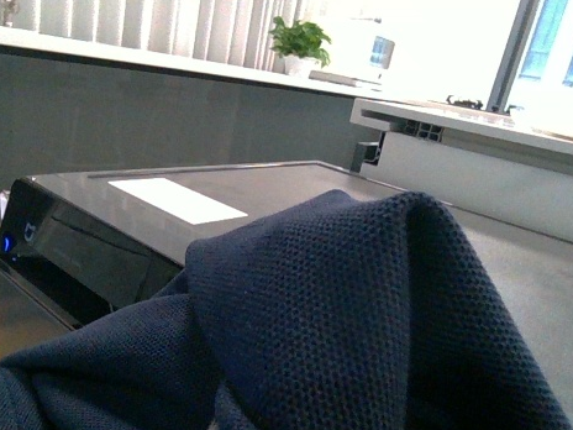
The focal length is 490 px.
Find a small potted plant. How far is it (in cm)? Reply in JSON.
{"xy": [298, 41], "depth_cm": 234.7}
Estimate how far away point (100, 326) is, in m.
0.112
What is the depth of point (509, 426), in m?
0.069
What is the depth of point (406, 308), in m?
0.066
